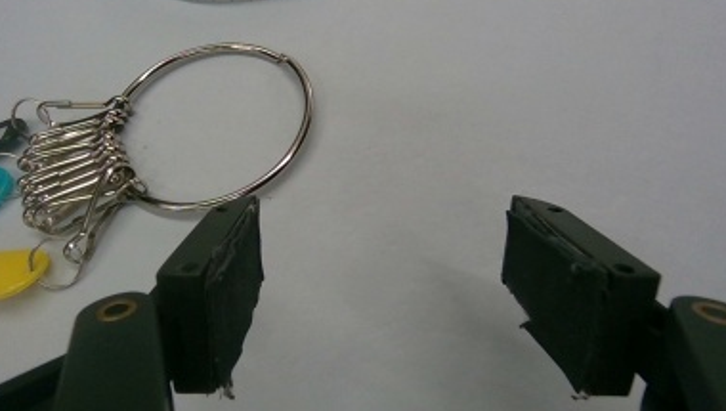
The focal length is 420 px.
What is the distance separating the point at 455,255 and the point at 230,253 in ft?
0.26

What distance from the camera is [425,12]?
190 millimetres

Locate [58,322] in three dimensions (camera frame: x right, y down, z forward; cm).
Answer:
(-10.1, 3.9, 13.3)

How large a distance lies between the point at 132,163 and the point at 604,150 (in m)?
0.18

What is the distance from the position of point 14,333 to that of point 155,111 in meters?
0.10

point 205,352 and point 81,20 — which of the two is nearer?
point 205,352

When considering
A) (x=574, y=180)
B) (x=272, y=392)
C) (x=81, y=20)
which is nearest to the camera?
(x=272, y=392)

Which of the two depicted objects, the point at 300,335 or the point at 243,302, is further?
the point at 300,335

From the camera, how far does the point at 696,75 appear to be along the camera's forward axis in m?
0.16

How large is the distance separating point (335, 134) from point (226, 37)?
0.08 meters

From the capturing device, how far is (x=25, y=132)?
17.6cm

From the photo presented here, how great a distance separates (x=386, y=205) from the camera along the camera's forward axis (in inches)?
5.66

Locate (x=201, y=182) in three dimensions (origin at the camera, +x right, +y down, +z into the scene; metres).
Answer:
(-0.061, -0.009, 0.155)

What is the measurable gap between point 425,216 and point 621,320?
7.8 cm

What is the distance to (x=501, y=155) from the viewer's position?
0.490 feet

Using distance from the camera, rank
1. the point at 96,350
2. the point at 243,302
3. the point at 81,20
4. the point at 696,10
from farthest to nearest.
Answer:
the point at 81,20, the point at 696,10, the point at 243,302, the point at 96,350

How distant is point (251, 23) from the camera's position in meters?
0.20

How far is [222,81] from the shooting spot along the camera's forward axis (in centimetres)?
18.0

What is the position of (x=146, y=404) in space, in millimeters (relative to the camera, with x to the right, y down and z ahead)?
(-25, 23, 47)

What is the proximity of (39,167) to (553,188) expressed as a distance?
19.1cm

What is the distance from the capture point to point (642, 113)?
0.15m

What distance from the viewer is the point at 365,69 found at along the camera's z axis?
0.18m
